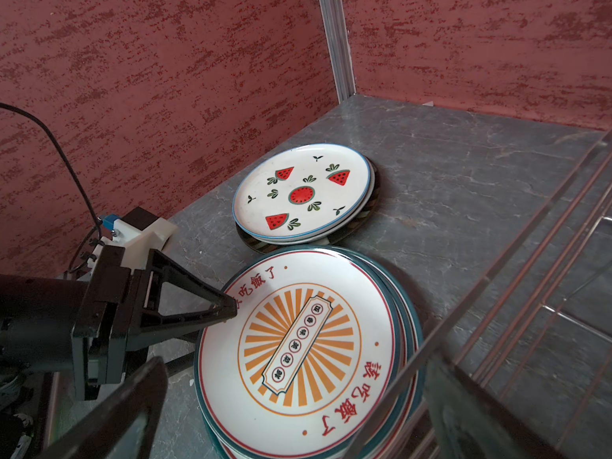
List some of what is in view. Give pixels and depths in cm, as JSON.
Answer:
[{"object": "round white ceramic watermelon plate", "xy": [303, 193], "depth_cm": 39.5}, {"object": "round white ceramic sunburst plate", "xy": [300, 351], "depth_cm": 24.0}]

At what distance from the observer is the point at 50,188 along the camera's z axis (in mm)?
438

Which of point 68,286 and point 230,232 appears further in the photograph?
point 230,232

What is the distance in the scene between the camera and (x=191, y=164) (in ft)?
1.84

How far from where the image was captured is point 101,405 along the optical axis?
0.07 m

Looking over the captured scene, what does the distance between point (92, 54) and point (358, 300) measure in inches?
20.74

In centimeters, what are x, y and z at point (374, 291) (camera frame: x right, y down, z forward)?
(6.2, 5.3, 25.3)

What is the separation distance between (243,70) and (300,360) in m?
0.53

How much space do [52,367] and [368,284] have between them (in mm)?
241

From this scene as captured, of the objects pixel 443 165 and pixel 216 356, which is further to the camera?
pixel 443 165

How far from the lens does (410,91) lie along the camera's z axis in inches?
22.49

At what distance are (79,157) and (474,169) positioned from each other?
63.1 centimetres

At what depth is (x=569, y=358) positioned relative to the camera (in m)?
0.21

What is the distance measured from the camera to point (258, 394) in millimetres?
226

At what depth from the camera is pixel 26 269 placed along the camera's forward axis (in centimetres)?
46.6

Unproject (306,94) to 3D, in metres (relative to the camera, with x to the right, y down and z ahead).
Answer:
(-0.001, -0.313, 0.652)

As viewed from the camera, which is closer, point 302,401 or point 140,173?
point 302,401

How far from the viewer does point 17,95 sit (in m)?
0.37
